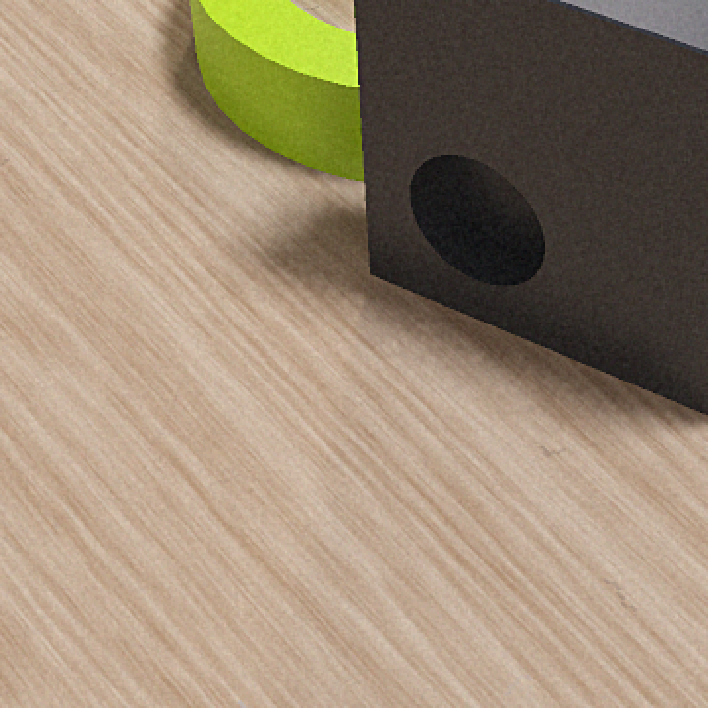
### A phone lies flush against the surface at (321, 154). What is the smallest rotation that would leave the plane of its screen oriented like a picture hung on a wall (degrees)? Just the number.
0

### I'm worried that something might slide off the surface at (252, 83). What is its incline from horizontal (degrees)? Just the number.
90

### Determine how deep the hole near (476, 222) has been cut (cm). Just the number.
1

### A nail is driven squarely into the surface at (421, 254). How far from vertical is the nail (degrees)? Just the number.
89

